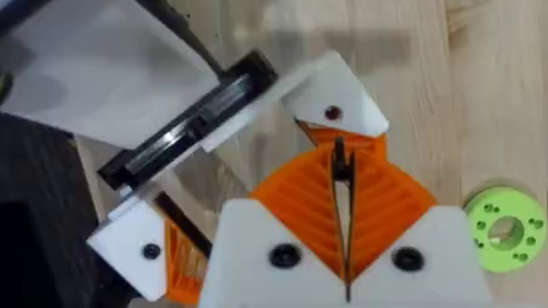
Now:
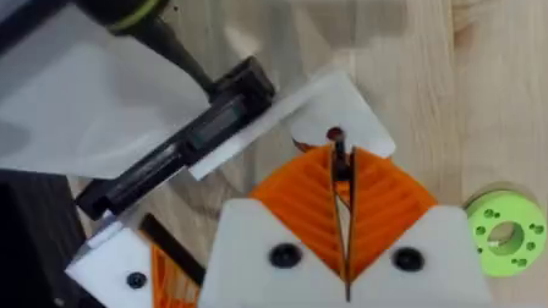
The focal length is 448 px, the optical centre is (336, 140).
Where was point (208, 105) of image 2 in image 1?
[217, 83]
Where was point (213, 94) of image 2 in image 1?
[222, 76]
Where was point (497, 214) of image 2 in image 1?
[496, 209]
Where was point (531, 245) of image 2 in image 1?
[531, 240]
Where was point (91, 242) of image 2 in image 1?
[110, 215]
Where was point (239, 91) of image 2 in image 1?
[244, 70]
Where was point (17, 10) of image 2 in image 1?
out of view
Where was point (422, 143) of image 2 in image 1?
[422, 141]
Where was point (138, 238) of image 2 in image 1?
[153, 212]
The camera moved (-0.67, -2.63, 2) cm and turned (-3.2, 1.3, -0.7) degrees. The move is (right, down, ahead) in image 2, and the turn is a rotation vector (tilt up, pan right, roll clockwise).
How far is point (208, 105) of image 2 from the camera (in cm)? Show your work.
Match in image 1: (217, 83)
Lens distortion: small
Corrected for the turn = (217, 83) rotated by (3.2, -1.3, 0.7) degrees = (206, 55)
Shift in y = 55 - 105 = -50 px
Pixels from centre = 55 - 140 = -85 px
Depth = (focal length × move down - pixels from centre × move ahead) / shift = (448 × (-2.63) - (-85) × 2) / (-50) = (-1178.24 - (-170)) / (-50) = -1008.24 / (-50) = 20.2 cm
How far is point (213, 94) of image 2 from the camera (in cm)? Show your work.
Match in image 1: (222, 76)
Lens distortion: small
Corrected for the turn = (222, 76) rotated by (3.2, -1.3, 0.7) degrees = (211, 48)
Shift in y = 48 - 94 = -46 px
Pixels from centre = 48 - 140 = -92 px
Depth = (focal length × move down - pixels from centre × move ahead) / shift = (448 × (-2.63) - (-92) × 2) / (-46) = (-1178.24 - (-184)) / (-46) = -994.24 / (-46) = 21.6 cm
